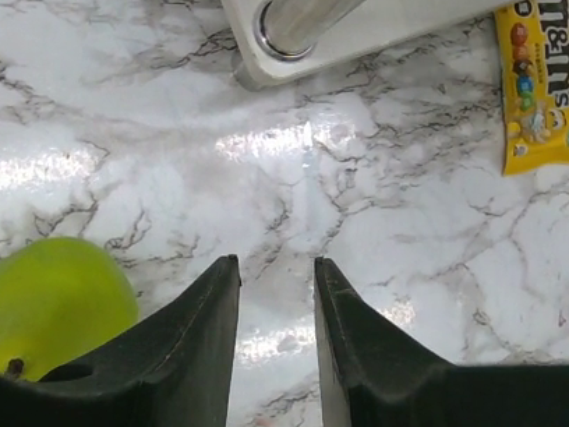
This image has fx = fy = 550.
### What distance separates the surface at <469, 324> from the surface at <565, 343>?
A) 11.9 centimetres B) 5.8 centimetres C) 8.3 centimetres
C) 8.3 centimetres

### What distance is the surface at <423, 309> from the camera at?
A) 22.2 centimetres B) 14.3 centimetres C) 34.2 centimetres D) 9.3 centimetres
C) 34.2 centimetres

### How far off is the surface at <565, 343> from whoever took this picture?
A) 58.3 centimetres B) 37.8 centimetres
B) 37.8 centimetres

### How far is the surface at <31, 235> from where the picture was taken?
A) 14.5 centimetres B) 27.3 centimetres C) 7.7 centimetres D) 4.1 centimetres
B) 27.3 centimetres

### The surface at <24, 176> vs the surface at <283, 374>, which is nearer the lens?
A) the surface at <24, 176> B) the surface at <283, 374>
A) the surface at <24, 176>

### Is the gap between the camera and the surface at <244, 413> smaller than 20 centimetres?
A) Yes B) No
B) No

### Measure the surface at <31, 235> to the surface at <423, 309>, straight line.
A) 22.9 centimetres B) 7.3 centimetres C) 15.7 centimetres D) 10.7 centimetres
A) 22.9 centimetres

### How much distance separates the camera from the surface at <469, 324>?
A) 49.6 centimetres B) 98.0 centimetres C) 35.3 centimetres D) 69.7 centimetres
C) 35.3 centimetres

